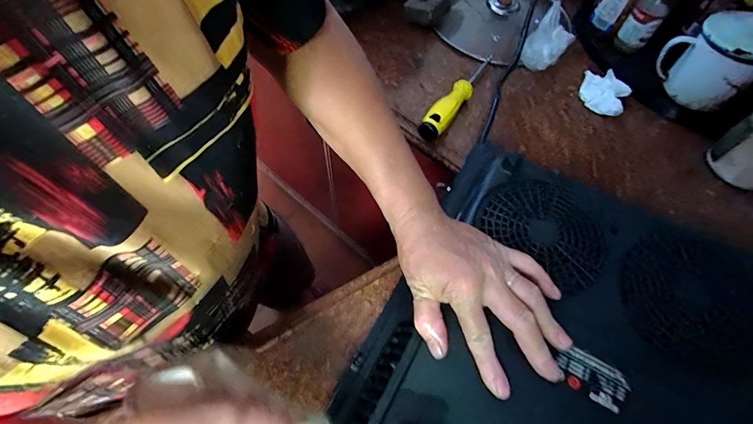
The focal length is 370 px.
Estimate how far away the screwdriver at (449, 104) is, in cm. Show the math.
Edge pixels: (489, 56), (428, 141)
True size across the line of sight ≈ 14.9 cm
Apparent size = √((489 − 428)² + (141 − 56)²) = 105 px
Depth = focal length × true size ÷ apparent size = 370 × 14.9 ÷ 105 = 52.5 cm
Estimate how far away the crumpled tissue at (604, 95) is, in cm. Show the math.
Edge pixels: (578, 91), (631, 91)
True size across the line of sight ≈ 8.0 cm
Apparent size = 631 − 578 = 53 px
Depth = focal length × true size ÷ apparent size = 370 × 8.0 ÷ 53 = 55.8 cm
